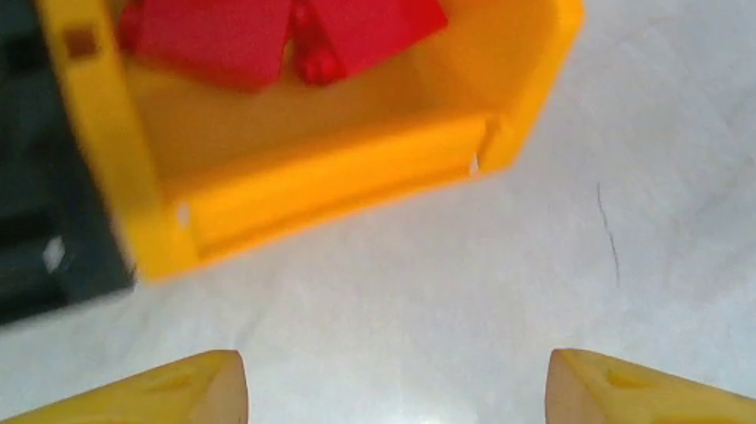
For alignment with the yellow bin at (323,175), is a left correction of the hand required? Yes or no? yes
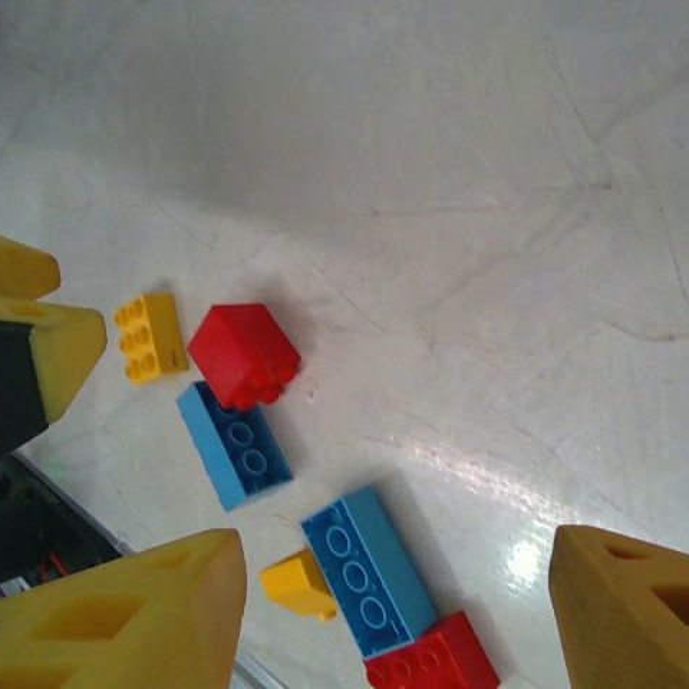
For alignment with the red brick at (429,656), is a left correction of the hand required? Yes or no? no
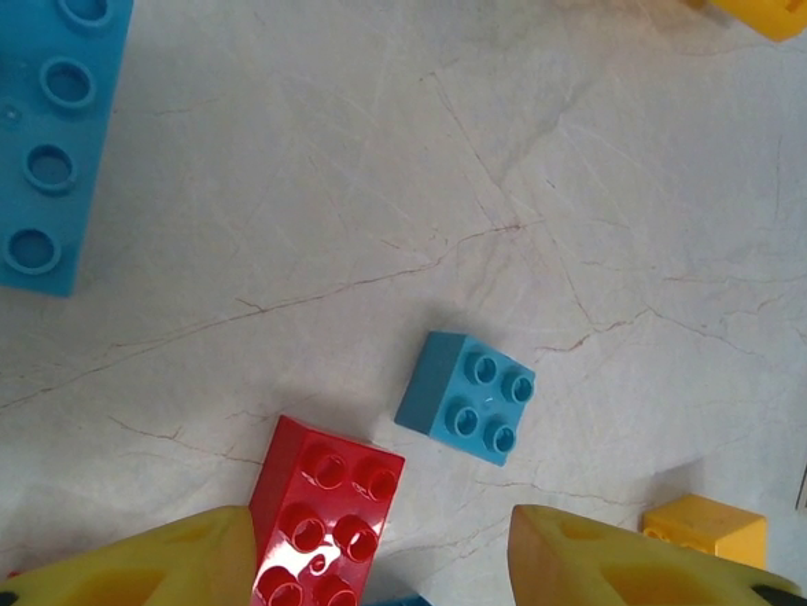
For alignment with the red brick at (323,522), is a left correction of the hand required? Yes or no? yes
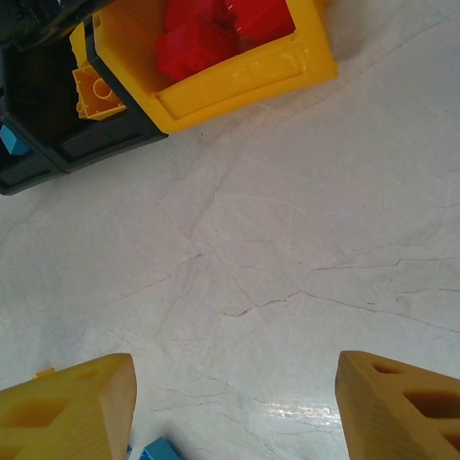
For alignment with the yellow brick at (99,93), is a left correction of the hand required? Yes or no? yes
